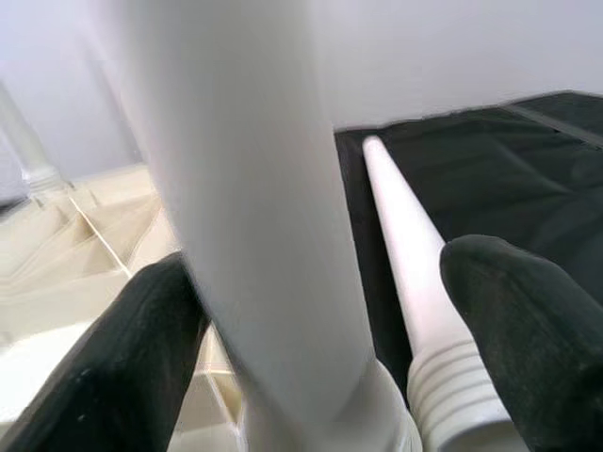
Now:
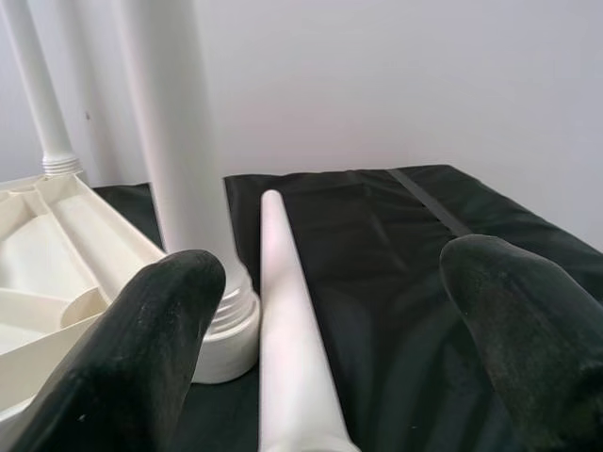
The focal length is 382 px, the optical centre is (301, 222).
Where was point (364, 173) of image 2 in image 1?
[472, 112]
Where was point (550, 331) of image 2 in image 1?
on the gripper
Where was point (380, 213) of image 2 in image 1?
[508, 144]
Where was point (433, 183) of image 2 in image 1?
[558, 109]
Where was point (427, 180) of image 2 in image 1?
[551, 108]
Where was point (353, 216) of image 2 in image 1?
[480, 150]
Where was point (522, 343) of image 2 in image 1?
on the gripper
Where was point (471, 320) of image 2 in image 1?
on the gripper
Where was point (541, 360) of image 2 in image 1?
on the gripper
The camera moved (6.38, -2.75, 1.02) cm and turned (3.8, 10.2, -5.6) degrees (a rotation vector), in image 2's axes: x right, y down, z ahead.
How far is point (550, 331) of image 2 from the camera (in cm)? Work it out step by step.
Same point in image 1: it moves with the camera, so can't triangulate
Depth by eye ≈ 6.2 cm
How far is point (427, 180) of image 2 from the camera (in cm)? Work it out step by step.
Same point in image 1: (551, 108)
Lens distortion: small
Corrected for the turn = (551, 108) rotated by (-3.8, -10.2, 5.6) degrees = (468, 163)
Disparity in x = 468 − 427 = 41 px
Pixels from centre = 468 − 301 = 167 px
Depth = (focal length × move right − pixels from centre × move ahead) ÷ disparity = (382 × 6.38 − 167 × 1.02) ÷ 41 = (2437.16 − 170.34) ÷ 41 = 2266.82 ÷ 41 = 55.3 cm
